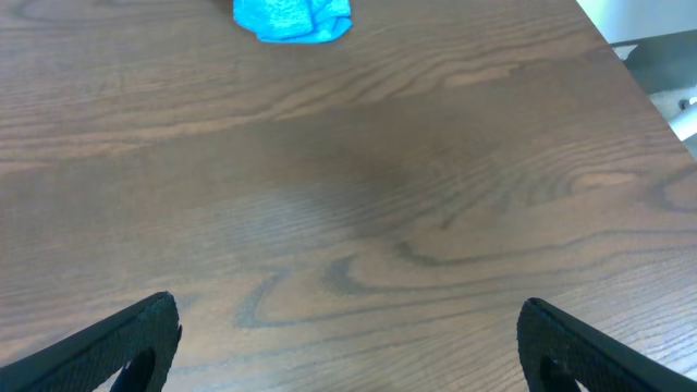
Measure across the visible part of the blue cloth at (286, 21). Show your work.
Real size: about 15.1 cm
Edges: (237, 21), (351, 21)
Size in the image = 351 - 237 = 114 px
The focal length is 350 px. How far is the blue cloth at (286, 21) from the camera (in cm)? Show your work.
Distance = focal length * real size / size in the image = 350 * 15.1 / 114 = 46.4 cm
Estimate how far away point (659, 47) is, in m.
1.370
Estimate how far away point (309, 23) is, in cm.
44.8
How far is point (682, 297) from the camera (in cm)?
37.1
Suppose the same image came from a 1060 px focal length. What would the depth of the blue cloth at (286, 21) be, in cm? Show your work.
Distance = focal length * real size / size in the image = 1060 * 15.1 / 114 = 140.4 cm
